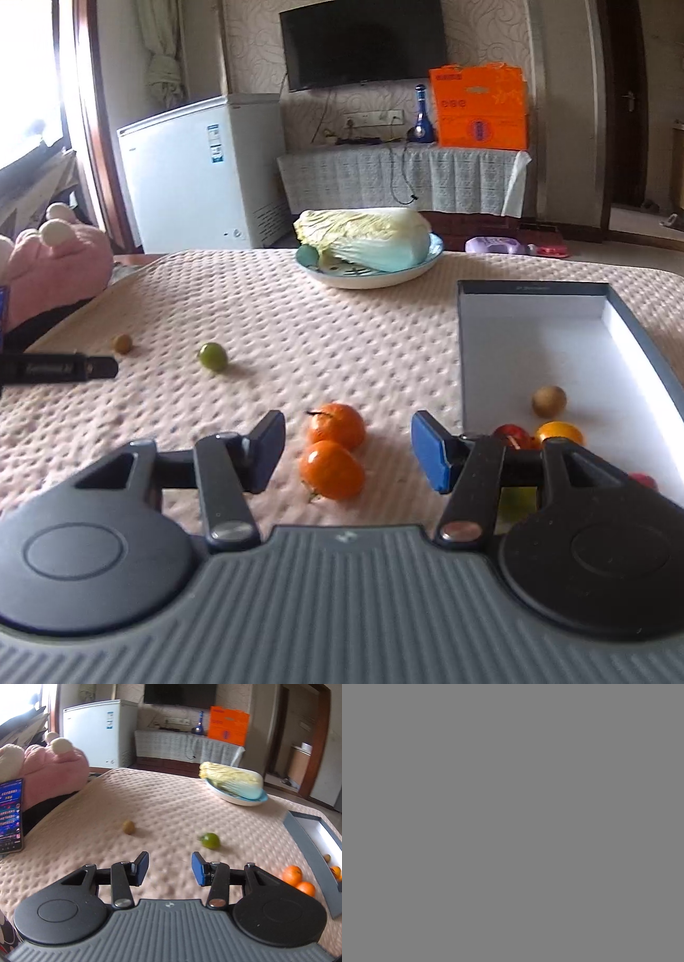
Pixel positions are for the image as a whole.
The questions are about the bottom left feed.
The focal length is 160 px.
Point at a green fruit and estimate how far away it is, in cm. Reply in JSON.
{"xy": [210, 841], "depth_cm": 25.6}
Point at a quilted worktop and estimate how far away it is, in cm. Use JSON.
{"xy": [163, 803], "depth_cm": 37.2}
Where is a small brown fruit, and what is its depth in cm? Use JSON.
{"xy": [129, 827], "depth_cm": 27.1}
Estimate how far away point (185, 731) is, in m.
1.860
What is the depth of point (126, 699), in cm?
170.7
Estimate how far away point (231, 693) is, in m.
1.454
